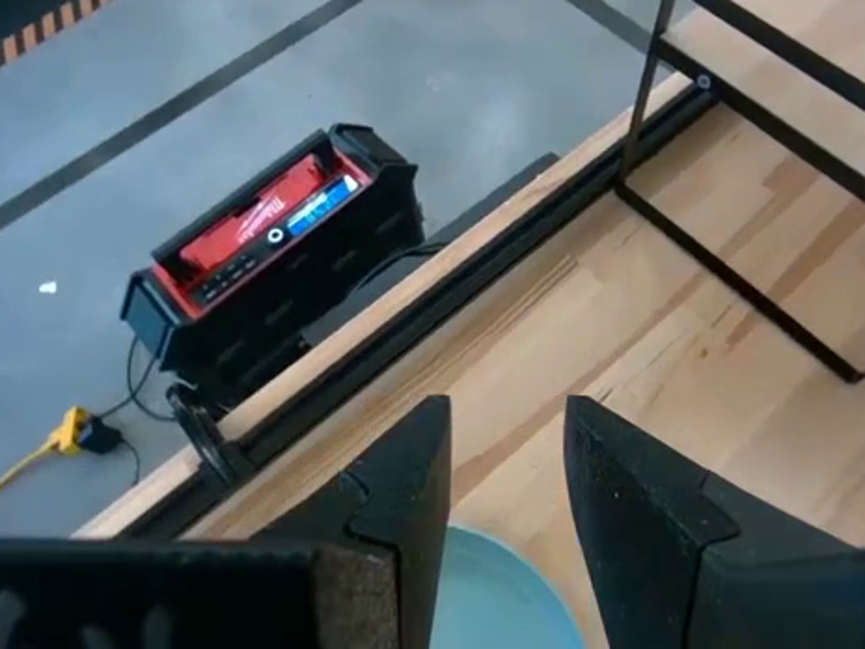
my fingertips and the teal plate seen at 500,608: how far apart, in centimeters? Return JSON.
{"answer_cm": 27.2}

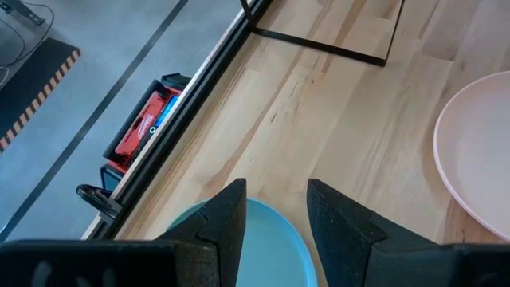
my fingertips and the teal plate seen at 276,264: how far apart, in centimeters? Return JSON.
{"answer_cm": 19.2}

